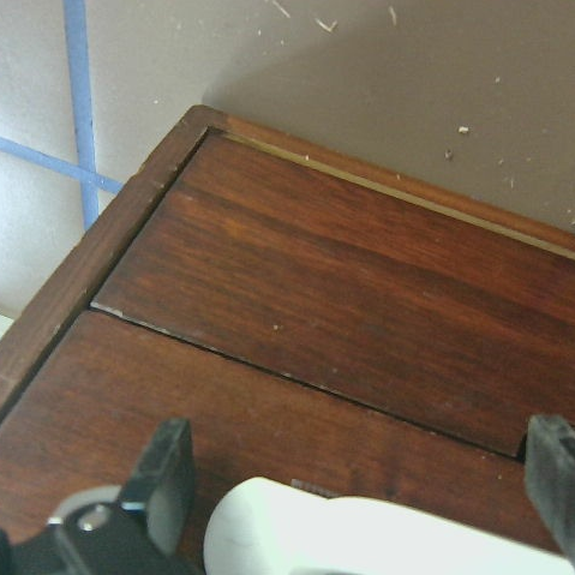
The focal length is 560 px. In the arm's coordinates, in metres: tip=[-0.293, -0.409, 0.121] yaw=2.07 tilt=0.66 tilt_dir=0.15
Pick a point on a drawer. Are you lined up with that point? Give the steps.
Drawer: pixel (142, 395)
Where the gripper would land if lowered vertically: (424, 168)
Error right in the image ≈ -0.061 m
Error up in the image ≈ 0.008 m (as if seen from straight overhead; perspective puts the point's pixel below the landing spot)
Image right, in the arm's axes = (cos(yaw), sin(yaw)) = (cos(2.07), sin(2.07)) = (-0.479, 0.878)
Image up, in the arm's axes = (-sin(yaw), cos(yaw)) = (-0.878, -0.479)
Move = error right · image right + error up · image up = -0.061 · (-0.479, 0.878) + 0.008 · (-0.878, -0.479) = (0.022, -0.057) m
New position = tip + move = (-0.293, -0.409) + (0.022, -0.057) = (-0.271, -0.466) m
Distance to move = √(0.022² + (-0.057)²) = 0.061 m
Lined up (within 0.02 m)? 0.061 ≥ 0.02, so no
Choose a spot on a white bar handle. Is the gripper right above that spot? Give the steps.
White bar handle: pixel (370, 540)
Where the gripper would land if lowered vertically: (424, 168)
Error right in the image ≈ 0.009 m (as if seen from straight overhead; perspective puts the point's pixel left of the landing spot)
Error up in the image ≈ -0.012 m
Image right, in the arm's axes = (cos(yaw), sin(yaw)) = (cos(2.07), sin(2.07)) = (-0.479, 0.878)
Image up, in the arm's axes = (-sin(yaw), cos(yaw)) = (-0.878, -0.479)
Move = error right · image right + error up · image up = 0.009 · (-0.479, 0.878) + (-0.012) · (-0.878, -0.479) = (0.006, 0.014) m
New position = tip + move = (-0.293, -0.409) + (0.006, 0.014) = (-0.287, -0.395) m
Distance to move = √(0.006² + 0.014²) = 0.015 m
Lined up (within 0.02 m)? 0.015 < 0.02, so yes
